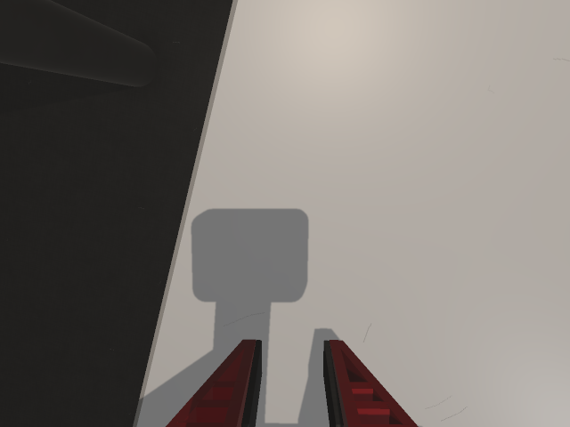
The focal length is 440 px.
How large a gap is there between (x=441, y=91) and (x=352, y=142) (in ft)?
0.11

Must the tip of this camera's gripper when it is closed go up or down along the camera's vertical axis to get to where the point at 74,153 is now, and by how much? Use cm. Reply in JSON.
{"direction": "up", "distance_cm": 17.5}

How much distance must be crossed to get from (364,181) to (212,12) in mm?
844

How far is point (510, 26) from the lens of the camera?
0.14 meters

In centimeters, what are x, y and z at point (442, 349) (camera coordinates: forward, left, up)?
(16.8, -6.0, -5.2)

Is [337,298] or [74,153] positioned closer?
[337,298]

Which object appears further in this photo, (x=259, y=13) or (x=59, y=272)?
(x=59, y=272)

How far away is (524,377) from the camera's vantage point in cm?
16.9

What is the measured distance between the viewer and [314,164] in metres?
0.15

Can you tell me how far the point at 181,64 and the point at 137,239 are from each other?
0.39 metres

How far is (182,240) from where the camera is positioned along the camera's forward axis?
0.16 meters

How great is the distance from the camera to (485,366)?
169mm

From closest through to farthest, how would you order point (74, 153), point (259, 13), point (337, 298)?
point (259, 13) → point (337, 298) → point (74, 153)

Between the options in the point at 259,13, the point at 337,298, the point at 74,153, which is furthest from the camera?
the point at 74,153

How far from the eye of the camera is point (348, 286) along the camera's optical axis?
0.538 feet

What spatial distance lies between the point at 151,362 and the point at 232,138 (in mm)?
94

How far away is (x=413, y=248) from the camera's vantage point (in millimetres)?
160

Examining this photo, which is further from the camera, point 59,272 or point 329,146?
point 59,272

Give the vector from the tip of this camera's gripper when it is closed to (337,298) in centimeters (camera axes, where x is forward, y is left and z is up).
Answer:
(2.5, -1.7, 1.4)

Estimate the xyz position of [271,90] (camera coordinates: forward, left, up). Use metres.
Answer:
(0.150, 0.005, 0.042)

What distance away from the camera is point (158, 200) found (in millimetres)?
971

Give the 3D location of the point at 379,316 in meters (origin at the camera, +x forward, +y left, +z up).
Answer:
(0.166, -0.036, -0.039)

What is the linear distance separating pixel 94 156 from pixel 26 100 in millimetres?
180

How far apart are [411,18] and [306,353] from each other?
0.12m

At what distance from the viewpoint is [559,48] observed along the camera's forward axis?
14.4 centimetres

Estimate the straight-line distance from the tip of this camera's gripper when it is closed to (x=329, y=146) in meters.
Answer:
0.07

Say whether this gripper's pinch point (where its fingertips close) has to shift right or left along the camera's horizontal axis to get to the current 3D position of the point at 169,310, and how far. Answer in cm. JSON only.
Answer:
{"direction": "left", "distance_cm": 4.6}
